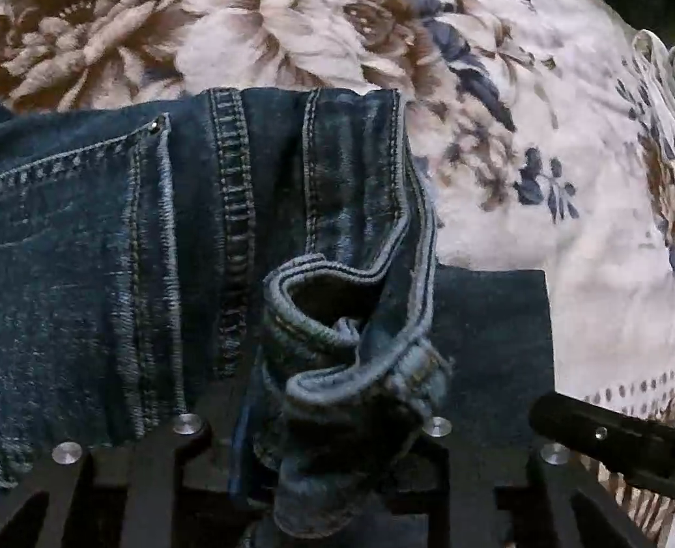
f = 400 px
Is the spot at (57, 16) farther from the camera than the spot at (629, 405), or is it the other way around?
The spot at (629, 405).
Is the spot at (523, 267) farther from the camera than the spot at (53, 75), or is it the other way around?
The spot at (523, 267).
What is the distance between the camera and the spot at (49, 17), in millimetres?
154 mm.
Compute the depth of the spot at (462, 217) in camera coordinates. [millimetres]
225 mm.
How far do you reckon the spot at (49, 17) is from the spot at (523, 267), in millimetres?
336 mm.
